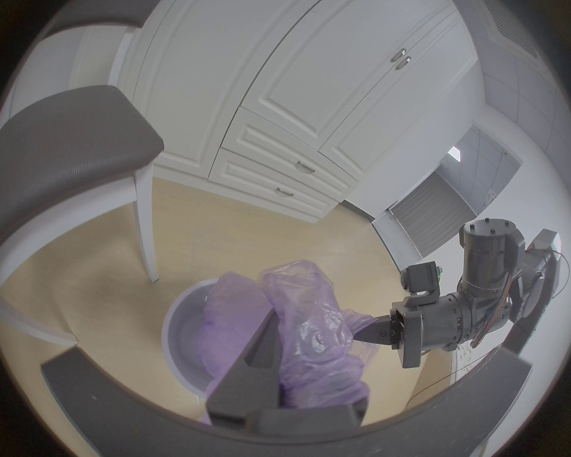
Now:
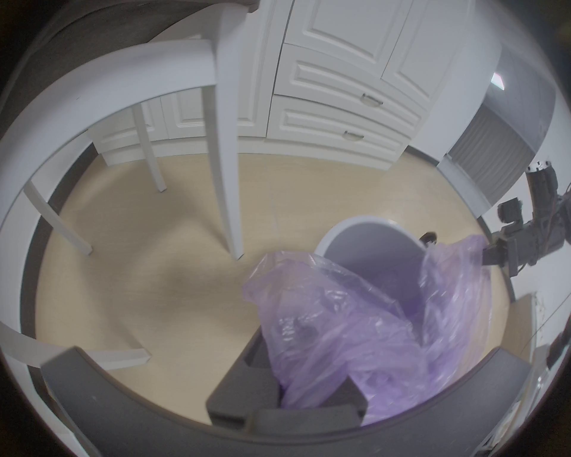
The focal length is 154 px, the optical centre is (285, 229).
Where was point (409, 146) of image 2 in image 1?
[343, 203]
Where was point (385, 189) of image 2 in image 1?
[304, 241]
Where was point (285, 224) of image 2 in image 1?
[198, 261]
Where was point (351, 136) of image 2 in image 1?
[282, 193]
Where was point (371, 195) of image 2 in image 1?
[287, 245]
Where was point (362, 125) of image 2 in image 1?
[293, 186]
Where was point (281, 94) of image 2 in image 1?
[227, 148]
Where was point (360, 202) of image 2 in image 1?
[273, 251]
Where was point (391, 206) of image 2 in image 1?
[303, 257]
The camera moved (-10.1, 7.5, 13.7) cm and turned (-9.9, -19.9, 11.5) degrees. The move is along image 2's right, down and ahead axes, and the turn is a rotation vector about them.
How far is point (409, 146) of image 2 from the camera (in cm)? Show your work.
In image 1: (343, 203)
Lens distortion: too large to triangulate
Depth by eye ~ 130.1 cm
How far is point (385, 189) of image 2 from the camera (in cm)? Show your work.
In image 1: (304, 241)
Lens distortion: too large to triangulate
Depth by eye ~ 71.4 cm
